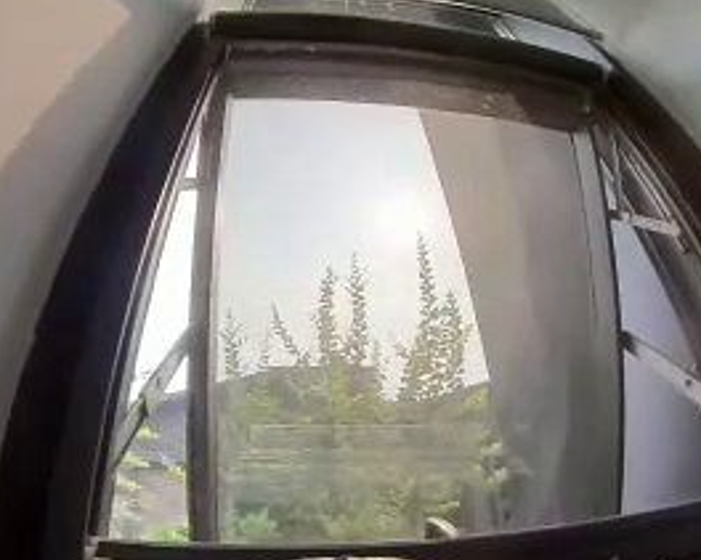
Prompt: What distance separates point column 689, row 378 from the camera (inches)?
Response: 17.9 in.

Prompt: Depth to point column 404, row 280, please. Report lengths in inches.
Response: 24.8 in.

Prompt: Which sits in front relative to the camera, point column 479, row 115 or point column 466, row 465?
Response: Point column 466, row 465.

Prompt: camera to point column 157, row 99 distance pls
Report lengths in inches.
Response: 16.3 in.

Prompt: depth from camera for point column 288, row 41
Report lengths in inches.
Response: 24.2 in.

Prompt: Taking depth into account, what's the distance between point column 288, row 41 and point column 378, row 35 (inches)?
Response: 5.6 in.

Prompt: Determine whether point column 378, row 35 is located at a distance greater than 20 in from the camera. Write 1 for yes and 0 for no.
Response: 1

